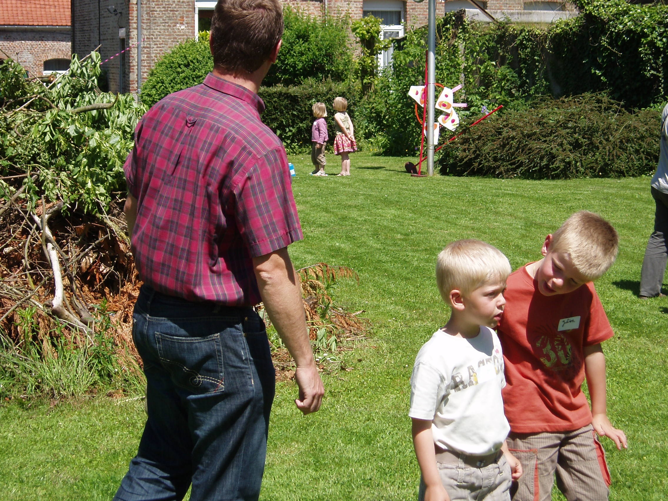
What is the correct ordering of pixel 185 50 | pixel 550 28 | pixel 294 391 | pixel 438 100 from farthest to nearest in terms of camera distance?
pixel 185 50
pixel 550 28
pixel 438 100
pixel 294 391

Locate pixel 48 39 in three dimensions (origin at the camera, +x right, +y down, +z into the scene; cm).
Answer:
(-1456, -1075, 3569)

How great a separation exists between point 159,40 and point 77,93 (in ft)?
65.0

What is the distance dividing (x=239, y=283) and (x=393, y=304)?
4095 mm

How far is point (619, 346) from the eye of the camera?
530 cm

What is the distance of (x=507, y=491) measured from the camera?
2488 millimetres

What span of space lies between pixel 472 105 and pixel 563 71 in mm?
2508

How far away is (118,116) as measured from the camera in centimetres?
529

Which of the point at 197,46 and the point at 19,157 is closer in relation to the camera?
the point at 19,157

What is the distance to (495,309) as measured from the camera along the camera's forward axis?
236 centimetres

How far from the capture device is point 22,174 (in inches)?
187

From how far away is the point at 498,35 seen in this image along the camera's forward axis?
62.2 ft

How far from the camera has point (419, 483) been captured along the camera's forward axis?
10.5 feet

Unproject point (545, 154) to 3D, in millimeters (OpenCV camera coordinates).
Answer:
(3953, -1799, 13086)

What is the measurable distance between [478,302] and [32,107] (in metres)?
4.15

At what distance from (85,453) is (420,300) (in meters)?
3.43

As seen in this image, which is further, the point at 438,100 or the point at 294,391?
the point at 438,100

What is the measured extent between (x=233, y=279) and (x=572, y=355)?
54.1 inches

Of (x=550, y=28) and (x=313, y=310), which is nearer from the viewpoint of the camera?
(x=313, y=310)

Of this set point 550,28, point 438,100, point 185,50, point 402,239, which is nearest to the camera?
point 402,239

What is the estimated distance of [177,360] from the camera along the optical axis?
7.37 ft

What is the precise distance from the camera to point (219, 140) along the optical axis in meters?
2.16

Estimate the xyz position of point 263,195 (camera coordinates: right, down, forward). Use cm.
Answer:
(-22, -17, 215)
